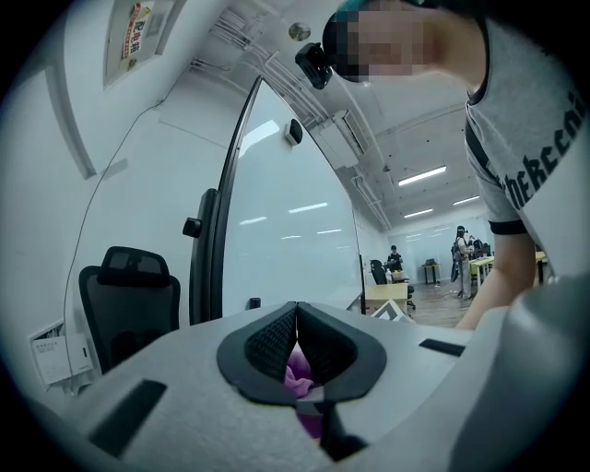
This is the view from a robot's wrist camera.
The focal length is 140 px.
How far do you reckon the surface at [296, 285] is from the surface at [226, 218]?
About 23.3 centimeters.

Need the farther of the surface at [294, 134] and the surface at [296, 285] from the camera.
The surface at [294, 134].

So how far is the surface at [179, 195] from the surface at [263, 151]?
About 88.5 centimeters.

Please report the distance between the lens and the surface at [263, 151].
About 31.1 centimeters.

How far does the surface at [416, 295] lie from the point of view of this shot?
About 321.2 centimeters.

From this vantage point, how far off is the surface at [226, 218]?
About 20.1 centimeters.

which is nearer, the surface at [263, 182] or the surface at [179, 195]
The surface at [263, 182].

